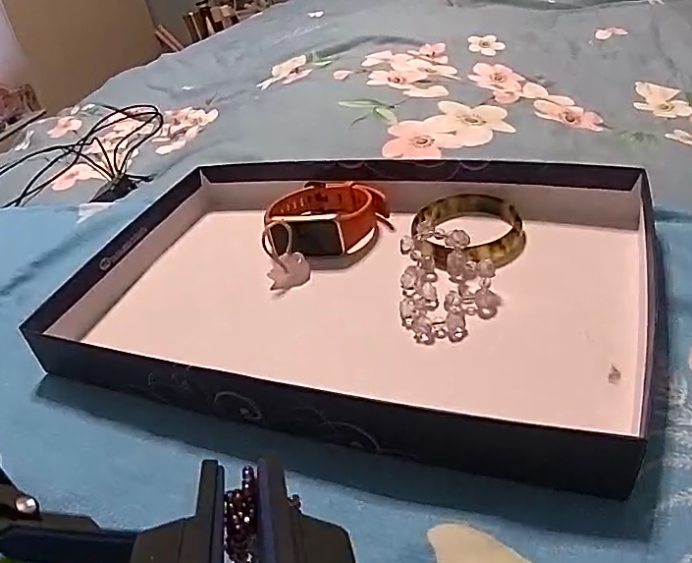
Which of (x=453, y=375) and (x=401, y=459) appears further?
(x=453, y=375)

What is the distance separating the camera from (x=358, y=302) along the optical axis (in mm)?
301

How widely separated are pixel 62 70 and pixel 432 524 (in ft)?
9.030

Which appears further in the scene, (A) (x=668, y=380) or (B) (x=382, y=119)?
(B) (x=382, y=119)

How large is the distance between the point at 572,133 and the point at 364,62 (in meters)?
0.334

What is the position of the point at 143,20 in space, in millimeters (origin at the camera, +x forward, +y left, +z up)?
(2764, 977, 1361)

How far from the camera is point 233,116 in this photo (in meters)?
0.765

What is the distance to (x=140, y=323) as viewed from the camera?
1.062 ft

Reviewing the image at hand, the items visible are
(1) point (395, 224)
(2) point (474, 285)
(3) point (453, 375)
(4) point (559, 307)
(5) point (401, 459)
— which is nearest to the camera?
(5) point (401, 459)

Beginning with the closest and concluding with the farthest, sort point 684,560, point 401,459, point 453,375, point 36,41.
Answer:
1. point 684,560
2. point 401,459
3. point 453,375
4. point 36,41

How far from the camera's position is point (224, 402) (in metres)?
0.242

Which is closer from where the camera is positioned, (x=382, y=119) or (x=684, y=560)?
(x=684, y=560)

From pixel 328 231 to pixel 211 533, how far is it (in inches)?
9.81

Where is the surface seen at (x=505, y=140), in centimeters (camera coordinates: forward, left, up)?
(57.5, -16.0, 14.0)

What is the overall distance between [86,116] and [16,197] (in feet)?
1.147

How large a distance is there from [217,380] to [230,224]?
0.186 metres

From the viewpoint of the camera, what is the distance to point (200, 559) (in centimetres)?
8.1

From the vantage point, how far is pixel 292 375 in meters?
0.266

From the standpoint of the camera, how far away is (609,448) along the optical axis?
0.172m

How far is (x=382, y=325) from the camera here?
11.10 inches

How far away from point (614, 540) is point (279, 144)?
0.548 meters

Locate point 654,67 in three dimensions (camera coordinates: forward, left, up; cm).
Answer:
(82.5, -49.9, 33.9)

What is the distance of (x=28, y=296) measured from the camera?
37.8 centimetres
